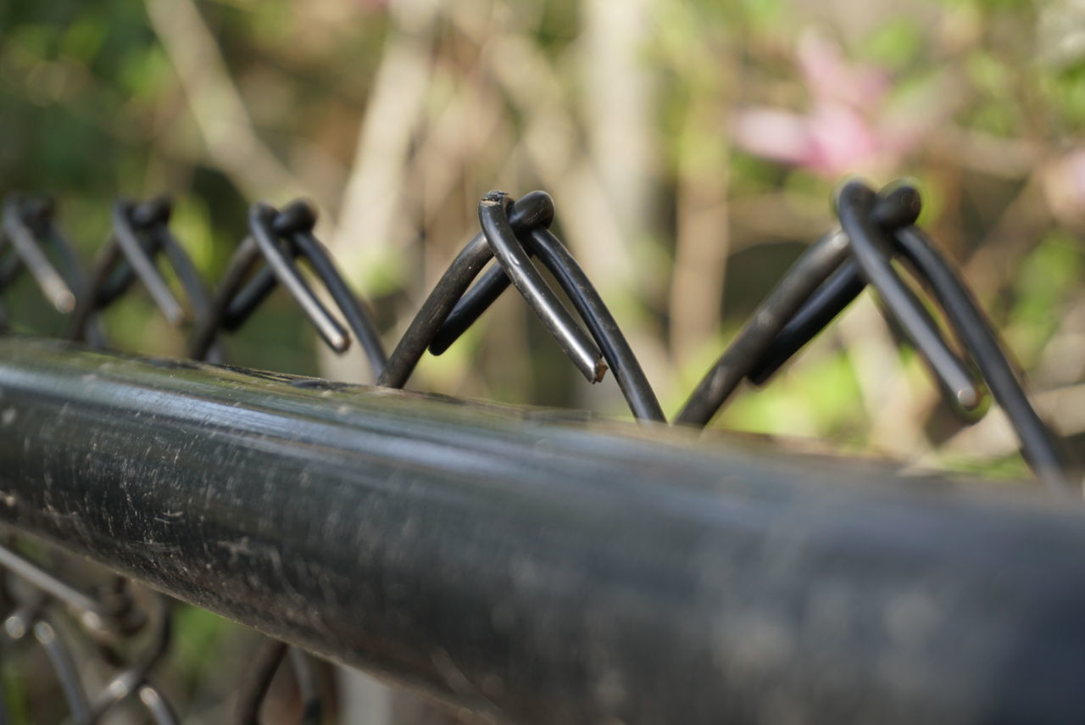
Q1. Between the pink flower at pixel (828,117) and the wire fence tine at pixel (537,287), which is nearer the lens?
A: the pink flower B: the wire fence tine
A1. B

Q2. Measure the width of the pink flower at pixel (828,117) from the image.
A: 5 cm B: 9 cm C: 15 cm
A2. B

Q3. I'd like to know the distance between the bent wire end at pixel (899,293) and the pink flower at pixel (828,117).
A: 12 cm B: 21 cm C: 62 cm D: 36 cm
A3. C

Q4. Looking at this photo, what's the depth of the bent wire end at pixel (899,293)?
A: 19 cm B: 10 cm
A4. A

